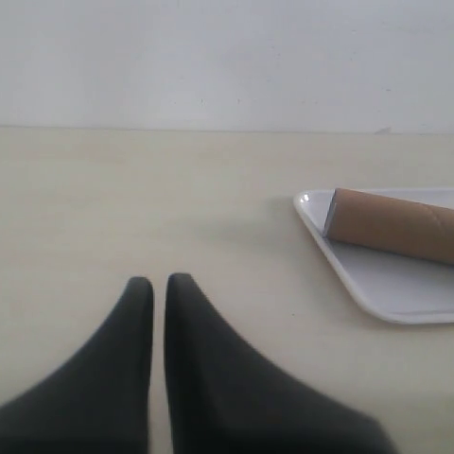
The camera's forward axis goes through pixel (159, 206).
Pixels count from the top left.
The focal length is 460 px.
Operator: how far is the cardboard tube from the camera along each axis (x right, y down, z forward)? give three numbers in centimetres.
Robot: (21.9, 2.0, 40.8)
